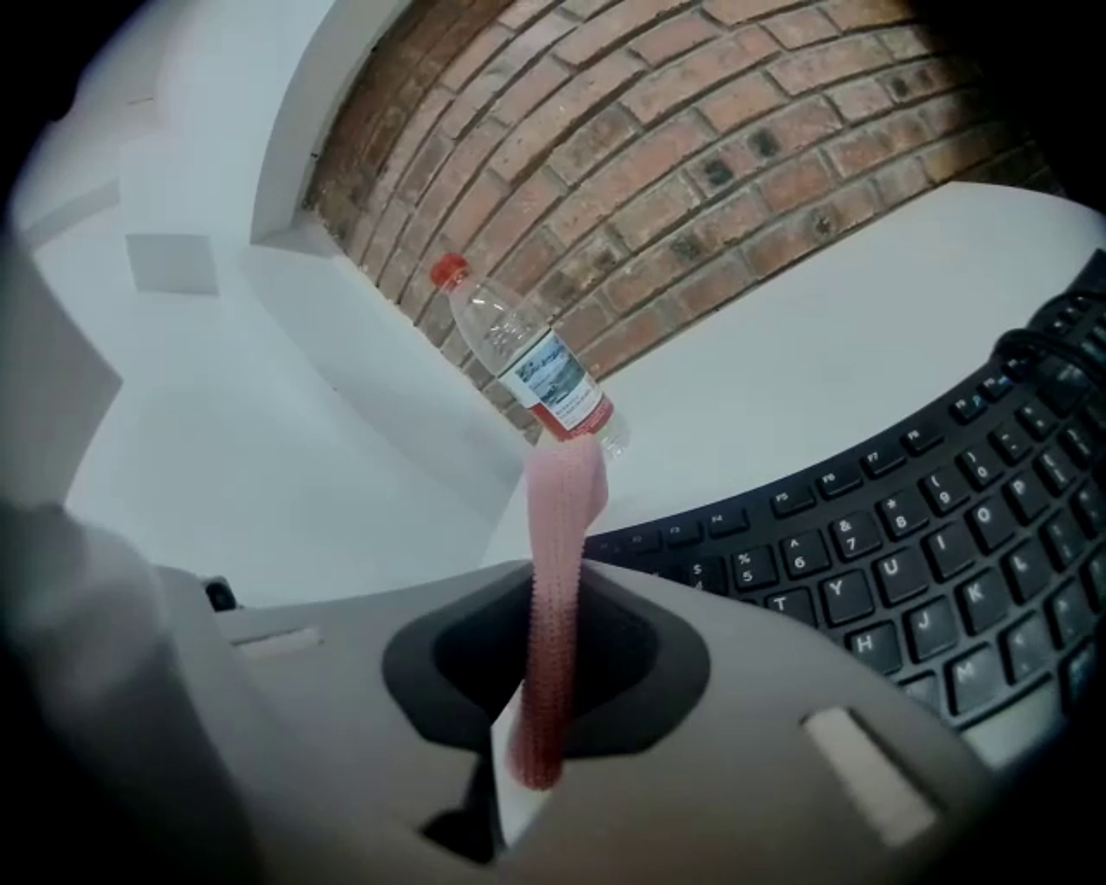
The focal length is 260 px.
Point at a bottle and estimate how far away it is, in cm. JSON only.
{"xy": [505, 327], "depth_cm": 19.3}
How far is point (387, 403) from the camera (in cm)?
38.6
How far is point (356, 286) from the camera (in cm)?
39.7
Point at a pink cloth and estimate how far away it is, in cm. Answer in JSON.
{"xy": [565, 477], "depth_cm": 9.9}
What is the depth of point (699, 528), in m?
0.104
